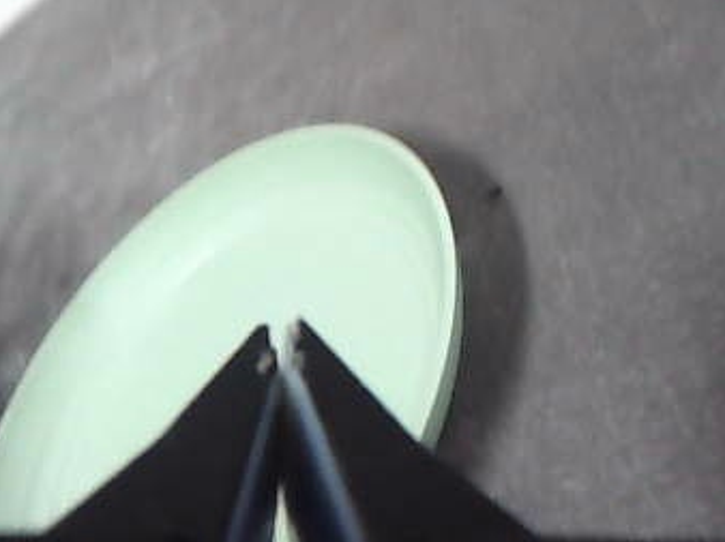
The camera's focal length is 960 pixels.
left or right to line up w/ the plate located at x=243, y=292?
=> left
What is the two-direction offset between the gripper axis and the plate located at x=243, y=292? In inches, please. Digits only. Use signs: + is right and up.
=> (-0.6, -3.9)
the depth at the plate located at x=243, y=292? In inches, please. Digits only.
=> 13.9
